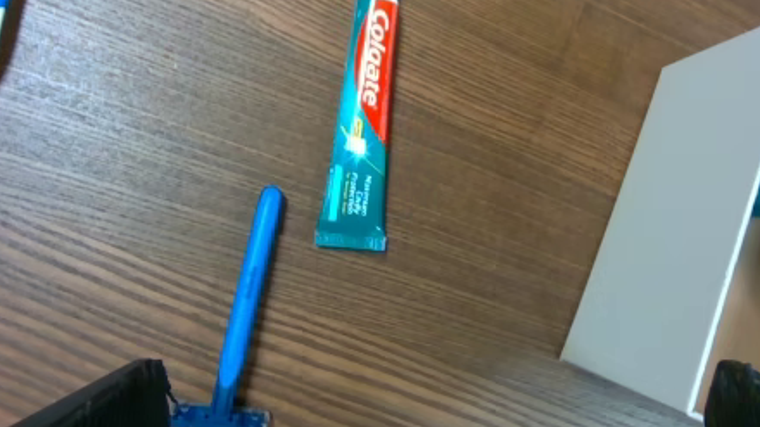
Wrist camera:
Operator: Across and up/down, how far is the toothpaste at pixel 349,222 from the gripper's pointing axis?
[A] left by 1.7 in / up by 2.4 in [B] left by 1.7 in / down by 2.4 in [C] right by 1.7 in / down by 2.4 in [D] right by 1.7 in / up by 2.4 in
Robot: B
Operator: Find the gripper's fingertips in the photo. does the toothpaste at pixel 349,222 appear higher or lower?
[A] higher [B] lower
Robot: A
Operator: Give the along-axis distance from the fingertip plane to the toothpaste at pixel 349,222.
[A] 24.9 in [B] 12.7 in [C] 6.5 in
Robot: C
